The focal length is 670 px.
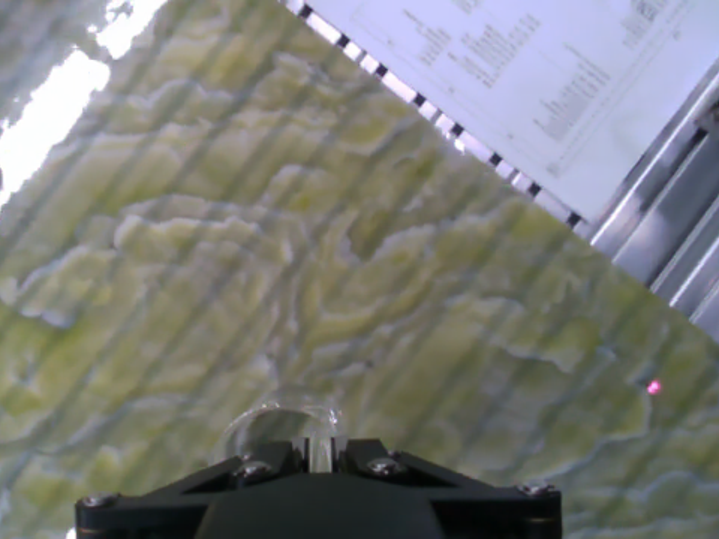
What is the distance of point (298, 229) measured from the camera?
0.55 meters

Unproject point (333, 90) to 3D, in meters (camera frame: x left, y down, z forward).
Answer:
(0.022, -0.147, 0.552)

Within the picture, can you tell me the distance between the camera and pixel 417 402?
554mm

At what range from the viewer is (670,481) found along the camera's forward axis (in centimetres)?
55.9

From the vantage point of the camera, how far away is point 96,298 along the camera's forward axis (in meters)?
0.55

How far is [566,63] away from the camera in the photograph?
0.56 m

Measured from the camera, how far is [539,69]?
1.824 feet

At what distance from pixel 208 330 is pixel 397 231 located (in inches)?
6.87

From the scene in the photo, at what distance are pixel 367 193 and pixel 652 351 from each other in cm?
26.2

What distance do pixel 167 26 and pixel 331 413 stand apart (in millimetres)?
344

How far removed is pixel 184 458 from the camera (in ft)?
1.80

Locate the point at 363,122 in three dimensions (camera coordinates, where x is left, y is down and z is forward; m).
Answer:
(-0.003, -0.121, 0.553)

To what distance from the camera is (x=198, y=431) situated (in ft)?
1.80

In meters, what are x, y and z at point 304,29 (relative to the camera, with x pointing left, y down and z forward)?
(0.045, -0.197, 0.551)

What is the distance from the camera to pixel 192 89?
1.803 ft

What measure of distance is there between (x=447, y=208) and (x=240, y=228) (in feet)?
0.56

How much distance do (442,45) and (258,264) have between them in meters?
0.23

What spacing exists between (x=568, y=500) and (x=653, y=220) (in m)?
0.24
